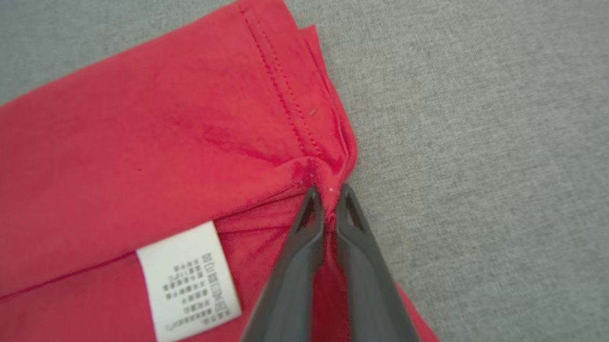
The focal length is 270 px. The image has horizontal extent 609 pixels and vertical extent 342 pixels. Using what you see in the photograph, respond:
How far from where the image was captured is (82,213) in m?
0.099

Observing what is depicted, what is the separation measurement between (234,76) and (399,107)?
0.219 ft

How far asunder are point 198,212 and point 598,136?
0.155 metres

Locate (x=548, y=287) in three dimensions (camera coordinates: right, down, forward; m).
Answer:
(0.081, 0.039, 0.082)

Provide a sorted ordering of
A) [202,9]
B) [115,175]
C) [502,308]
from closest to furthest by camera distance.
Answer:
[502,308] < [115,175] < [202,9]

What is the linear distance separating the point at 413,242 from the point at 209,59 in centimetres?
10.5

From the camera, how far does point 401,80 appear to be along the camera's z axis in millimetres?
109

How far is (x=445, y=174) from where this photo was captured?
0.313 ft

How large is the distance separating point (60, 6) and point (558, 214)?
0.848 ft

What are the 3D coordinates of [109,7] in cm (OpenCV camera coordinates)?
(-10.3, -8.7, 14.1)

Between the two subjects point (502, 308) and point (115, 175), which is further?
point (115, 175)

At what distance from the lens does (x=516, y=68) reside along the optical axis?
10.6 centimetres

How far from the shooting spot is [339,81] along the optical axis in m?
0.111

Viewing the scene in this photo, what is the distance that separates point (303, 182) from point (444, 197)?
0.167 ft

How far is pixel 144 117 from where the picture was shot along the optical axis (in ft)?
0.351

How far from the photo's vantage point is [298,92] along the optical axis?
103mm

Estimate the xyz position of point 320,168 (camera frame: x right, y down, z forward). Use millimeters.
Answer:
(6, -1, 94)

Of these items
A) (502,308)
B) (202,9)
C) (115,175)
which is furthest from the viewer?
(202,9)

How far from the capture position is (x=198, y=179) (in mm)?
99

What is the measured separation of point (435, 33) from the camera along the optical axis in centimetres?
11.5

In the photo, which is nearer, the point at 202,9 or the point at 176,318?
the point at 176,318

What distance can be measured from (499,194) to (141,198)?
0.423 ft
